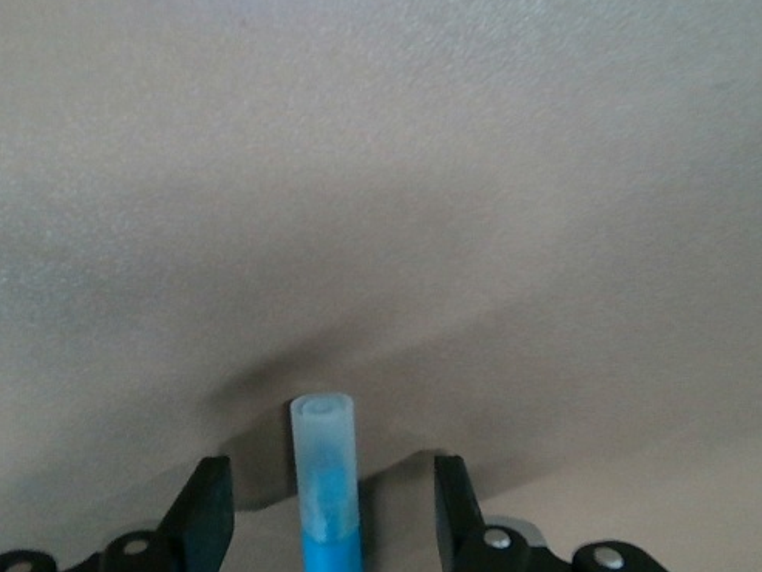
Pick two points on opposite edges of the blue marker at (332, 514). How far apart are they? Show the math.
Actual size ≈ 1.5 cm
Opposite edges: (300, 516), (357, 513)
Size in the image = √((357 - 300)² + (516 - 513)²) = 57 px
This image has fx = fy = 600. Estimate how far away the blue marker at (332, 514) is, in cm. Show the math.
Distance from the camera = focal length × actual size / size in the image = 600 × 1.5 / 57 = 15.8 cm
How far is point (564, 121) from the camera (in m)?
0.139
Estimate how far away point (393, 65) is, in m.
0.136
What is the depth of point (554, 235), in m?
0.146
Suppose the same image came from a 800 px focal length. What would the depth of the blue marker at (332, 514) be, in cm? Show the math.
Distance from the camera = focal length × actual size / size in the image = 800 × 1.5 / 57 = 21.1 cm
